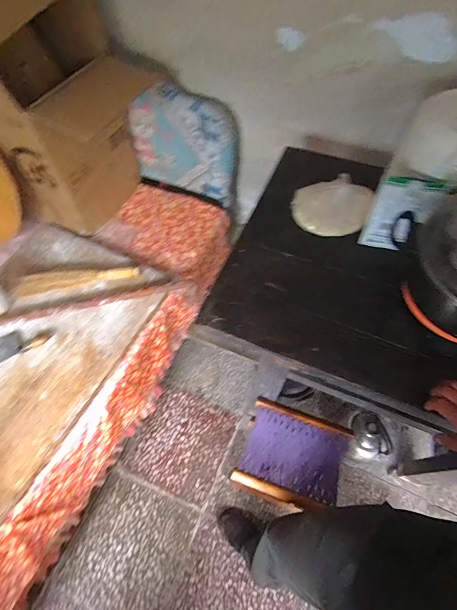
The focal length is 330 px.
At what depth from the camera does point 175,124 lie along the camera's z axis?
129.6 cm

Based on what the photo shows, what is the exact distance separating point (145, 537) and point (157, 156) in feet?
5.034

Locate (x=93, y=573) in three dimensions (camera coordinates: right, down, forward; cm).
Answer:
(-48.5, 95.9, 117.1)

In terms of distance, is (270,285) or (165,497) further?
(165,497)

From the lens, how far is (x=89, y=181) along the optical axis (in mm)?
1279

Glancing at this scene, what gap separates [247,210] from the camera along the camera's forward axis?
5.202ft

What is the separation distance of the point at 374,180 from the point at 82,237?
3.633ft

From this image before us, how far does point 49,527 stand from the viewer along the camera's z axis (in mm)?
1002

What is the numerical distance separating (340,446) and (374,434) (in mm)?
258

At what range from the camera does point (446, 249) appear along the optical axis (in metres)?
0.642

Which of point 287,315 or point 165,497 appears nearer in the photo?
point 287,315

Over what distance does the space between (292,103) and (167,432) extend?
1.433 m

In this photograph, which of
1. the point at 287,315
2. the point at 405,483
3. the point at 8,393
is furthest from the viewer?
the point at 405,483

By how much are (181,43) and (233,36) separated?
0.193 m

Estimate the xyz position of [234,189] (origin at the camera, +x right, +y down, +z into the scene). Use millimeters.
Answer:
(26, -531, 1529)

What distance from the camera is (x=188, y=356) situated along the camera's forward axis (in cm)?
163.7

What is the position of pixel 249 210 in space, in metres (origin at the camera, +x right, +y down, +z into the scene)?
(0.098, -0.450, 1.580)

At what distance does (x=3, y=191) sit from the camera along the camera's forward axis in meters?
1.235

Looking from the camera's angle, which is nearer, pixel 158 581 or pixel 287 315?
pixel 287 315

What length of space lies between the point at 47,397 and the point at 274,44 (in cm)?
137.2

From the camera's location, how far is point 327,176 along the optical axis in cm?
112.8

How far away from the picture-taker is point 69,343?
109.2cm

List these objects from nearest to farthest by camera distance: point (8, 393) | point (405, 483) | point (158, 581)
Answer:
point (8, 393), point (158, 581), point (405, 483)
